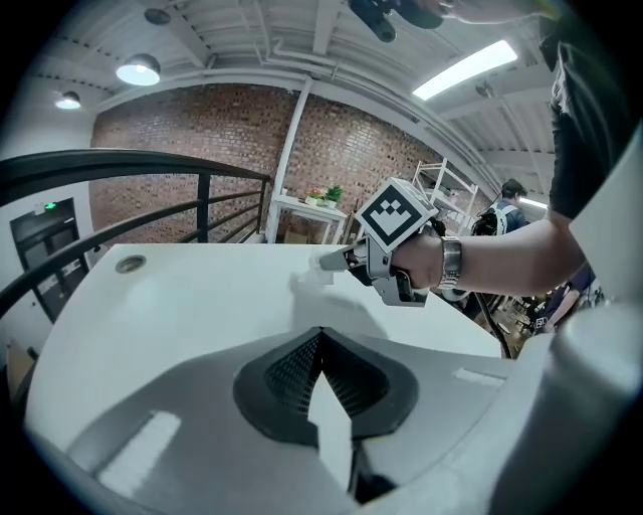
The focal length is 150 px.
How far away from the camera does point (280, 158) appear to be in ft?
6.160

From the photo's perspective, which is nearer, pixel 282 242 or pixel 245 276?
pixel 245 276

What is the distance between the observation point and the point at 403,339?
219 mm

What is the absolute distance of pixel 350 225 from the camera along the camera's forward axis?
8.242ft

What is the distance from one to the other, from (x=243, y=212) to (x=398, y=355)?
163.7 centimetres

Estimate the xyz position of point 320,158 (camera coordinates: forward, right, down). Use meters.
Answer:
(2.048, -0.019, -1.451)

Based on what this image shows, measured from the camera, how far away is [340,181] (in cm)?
223.1

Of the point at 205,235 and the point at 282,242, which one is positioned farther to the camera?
the point at 282,242

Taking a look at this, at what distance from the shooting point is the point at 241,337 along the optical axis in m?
0.159

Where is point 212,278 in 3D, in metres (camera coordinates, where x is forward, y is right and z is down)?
(0.231, -0.191, 0.039)

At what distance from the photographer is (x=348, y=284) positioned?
340 millimetres

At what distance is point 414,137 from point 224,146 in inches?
122.10

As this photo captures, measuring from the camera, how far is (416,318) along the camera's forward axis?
27.9 cm

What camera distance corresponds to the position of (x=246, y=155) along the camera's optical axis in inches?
74.23

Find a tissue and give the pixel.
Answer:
(308,277)

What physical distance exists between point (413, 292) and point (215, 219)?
2.839m

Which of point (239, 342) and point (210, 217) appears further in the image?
point (210, 217)

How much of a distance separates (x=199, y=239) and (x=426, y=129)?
11.705 ft
